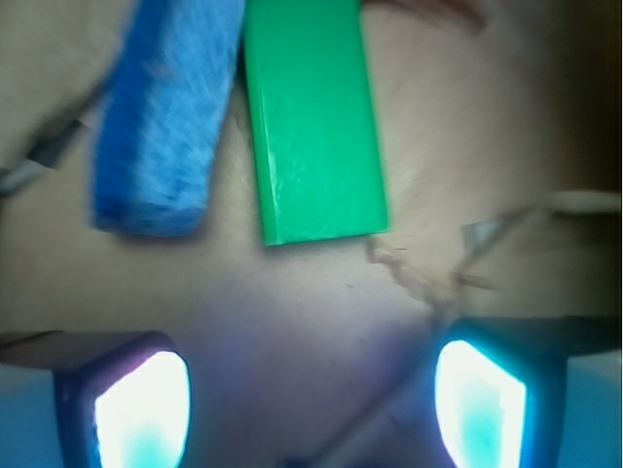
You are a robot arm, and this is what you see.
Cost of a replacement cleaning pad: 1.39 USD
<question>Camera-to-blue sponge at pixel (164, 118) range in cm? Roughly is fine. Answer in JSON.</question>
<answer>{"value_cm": 6}</answer>
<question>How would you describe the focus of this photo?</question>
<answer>The image is rather soft and blurry overall.</answer>
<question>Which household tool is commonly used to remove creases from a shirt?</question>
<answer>A clothes iron</answer>
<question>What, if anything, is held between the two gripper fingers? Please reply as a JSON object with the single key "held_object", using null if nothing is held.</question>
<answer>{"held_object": null}</answer>
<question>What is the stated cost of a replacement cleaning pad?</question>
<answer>1.39 USD</answer>
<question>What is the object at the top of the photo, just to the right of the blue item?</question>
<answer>A green rectangular block</answer>
